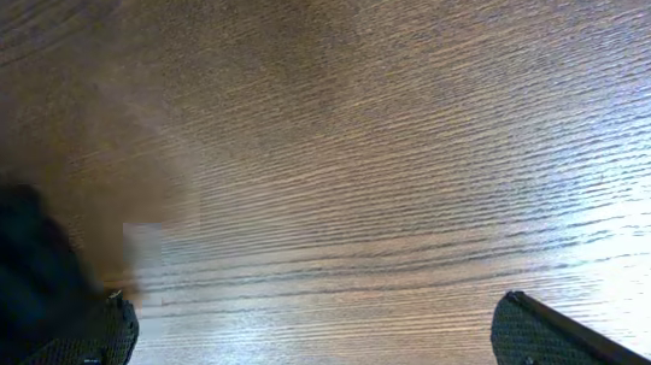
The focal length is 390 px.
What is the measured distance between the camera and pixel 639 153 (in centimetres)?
14.6

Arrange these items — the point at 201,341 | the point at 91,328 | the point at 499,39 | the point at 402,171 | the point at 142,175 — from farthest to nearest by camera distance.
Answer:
1. the point at 201,341
2. the point at 142,175
3. the point at 402,171
4. the point at 499,39
5. the point at 91,328

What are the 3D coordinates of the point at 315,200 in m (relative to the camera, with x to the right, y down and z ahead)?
(-0.005, 0.008, 0.187)

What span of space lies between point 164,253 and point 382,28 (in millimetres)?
171

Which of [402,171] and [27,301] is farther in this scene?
[27,301]

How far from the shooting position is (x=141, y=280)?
0.24 meters

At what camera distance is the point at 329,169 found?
179mm

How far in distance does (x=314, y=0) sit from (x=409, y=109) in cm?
5.7

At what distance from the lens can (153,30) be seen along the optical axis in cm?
17.2

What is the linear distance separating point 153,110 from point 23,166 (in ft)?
0.35

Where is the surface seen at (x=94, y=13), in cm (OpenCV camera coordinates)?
(-10.9, -7.9, 17.6)

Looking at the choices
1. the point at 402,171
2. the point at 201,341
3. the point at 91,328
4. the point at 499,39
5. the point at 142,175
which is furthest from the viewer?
the point at 201,341

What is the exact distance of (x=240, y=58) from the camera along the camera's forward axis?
168 millimetres

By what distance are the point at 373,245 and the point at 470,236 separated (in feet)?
0.14

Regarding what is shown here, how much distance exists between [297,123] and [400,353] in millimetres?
134

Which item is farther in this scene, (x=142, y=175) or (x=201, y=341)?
(x=201, y=341)

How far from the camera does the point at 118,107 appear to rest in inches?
7.62

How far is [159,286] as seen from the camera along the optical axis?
0.24 m

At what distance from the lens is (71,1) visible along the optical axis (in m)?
0.18

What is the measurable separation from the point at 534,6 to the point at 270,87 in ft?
0.34

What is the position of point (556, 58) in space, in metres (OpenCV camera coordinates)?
(0.082, -0.044, 0.140)

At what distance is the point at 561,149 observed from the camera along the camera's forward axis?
152 millimetres

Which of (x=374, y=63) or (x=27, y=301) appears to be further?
(x=27, y=301)
